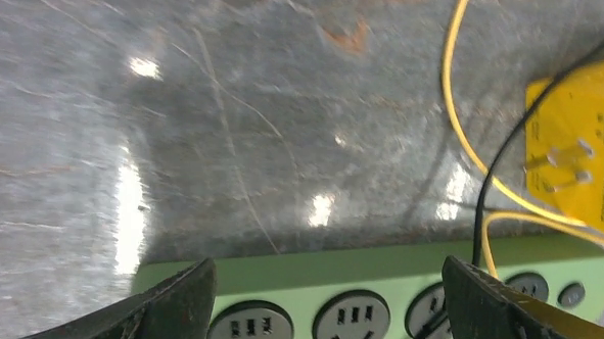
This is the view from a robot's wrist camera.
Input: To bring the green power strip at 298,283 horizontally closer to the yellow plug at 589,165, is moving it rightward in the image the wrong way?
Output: No
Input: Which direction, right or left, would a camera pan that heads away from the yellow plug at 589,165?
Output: Left
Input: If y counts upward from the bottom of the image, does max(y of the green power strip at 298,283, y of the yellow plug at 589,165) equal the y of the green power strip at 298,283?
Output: No
